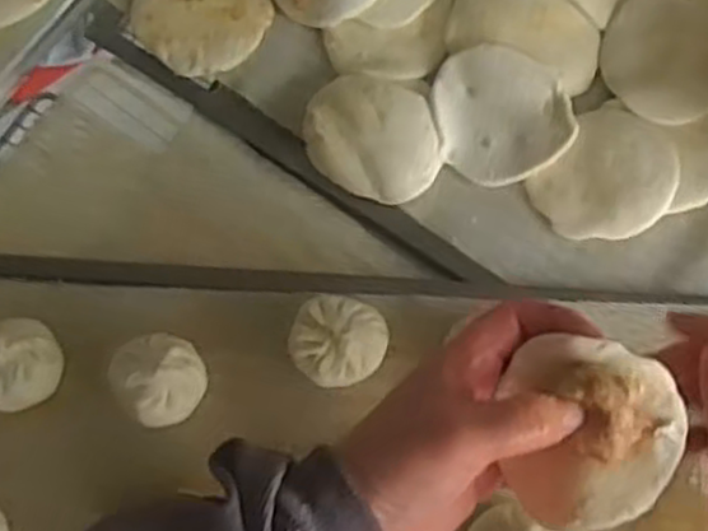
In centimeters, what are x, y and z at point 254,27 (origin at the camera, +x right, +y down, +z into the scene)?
(-6.9, -16.6, 65.6)

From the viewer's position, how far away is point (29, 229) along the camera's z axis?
0.629 meters

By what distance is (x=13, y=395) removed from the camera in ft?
1.852

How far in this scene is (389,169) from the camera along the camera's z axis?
0.606 m

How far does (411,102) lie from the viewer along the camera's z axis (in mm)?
614

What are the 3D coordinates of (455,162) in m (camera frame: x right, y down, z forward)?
(0.066, -0.068, 0.618)

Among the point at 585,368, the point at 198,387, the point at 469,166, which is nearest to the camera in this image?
the point at 585,368

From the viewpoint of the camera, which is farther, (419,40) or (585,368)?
(419,40)

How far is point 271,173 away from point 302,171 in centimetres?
2.1

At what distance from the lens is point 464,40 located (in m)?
0.630

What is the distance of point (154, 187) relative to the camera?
25.24 inches

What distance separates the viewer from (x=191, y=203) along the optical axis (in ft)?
2.095

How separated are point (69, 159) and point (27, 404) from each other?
0.551 ft

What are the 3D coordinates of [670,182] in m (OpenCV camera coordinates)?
(0.201, -0.053, 0.599)

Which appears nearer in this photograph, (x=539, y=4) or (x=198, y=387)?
(x=198, y=387)

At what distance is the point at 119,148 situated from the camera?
2.103ft

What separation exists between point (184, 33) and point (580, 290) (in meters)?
0.320

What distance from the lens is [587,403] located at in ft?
1.295

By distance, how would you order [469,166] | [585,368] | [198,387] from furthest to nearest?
1. [469,166]
2. [198,387]
3. [585,368]

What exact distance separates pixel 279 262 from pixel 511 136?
0.566ft

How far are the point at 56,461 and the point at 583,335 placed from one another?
329 millimetres

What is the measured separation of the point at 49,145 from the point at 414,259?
25.6cm

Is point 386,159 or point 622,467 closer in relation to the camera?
point 622,467
